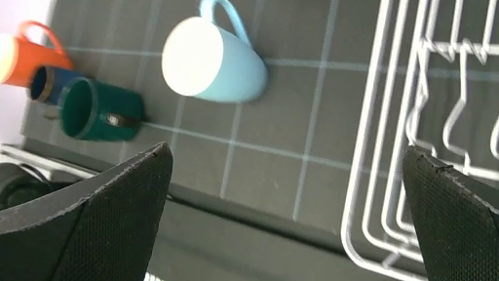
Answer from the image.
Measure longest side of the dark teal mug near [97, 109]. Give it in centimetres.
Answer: 11.6 centimeters.
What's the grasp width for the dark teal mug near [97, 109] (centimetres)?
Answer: 8.0 centimeters.
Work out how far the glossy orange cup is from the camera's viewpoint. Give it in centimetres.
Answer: 60.9 centimeters.
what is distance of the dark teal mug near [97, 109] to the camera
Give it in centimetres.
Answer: 51.2 centimeters.
